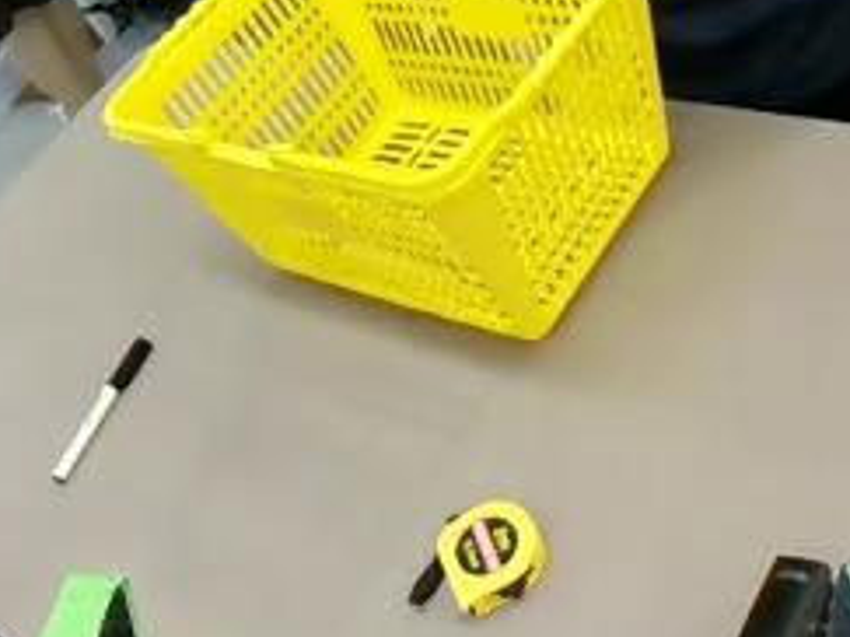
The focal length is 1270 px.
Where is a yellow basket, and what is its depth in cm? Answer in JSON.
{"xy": [411, 99], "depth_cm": 106.0}
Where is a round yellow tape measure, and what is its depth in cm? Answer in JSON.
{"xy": [487, 558], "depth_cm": 70.4}
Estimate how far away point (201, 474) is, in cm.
86.6
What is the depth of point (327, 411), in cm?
86.5
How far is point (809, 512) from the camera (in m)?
0.662
